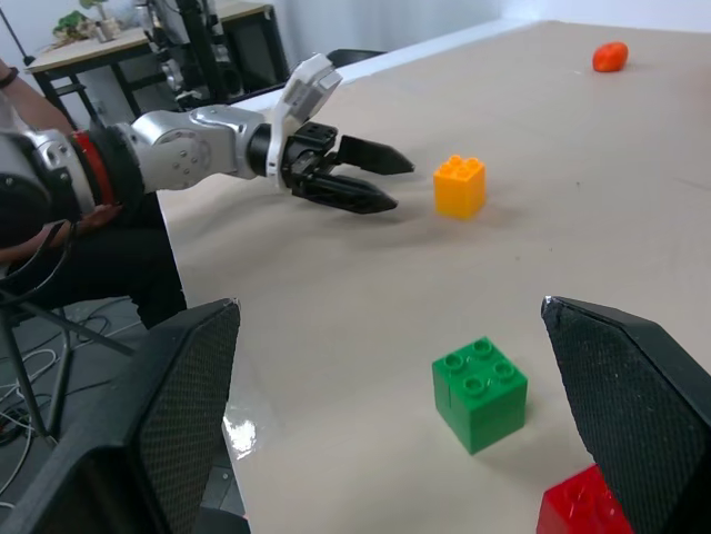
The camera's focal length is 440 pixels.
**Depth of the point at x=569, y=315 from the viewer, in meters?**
Close to 0.087 m.

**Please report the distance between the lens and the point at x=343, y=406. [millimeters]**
About 232 mm from the camera.

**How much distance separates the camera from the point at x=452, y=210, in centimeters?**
It's roughly 35.4 cm from the lens.

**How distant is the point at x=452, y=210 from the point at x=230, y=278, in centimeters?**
Roughly 18.5 cm in a straight line.

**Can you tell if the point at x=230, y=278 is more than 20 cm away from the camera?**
yes

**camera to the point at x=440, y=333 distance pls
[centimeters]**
Somewhere near 25.9 cm.

